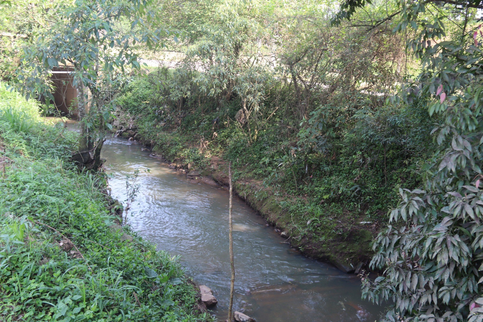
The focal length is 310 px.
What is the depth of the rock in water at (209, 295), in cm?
443.8
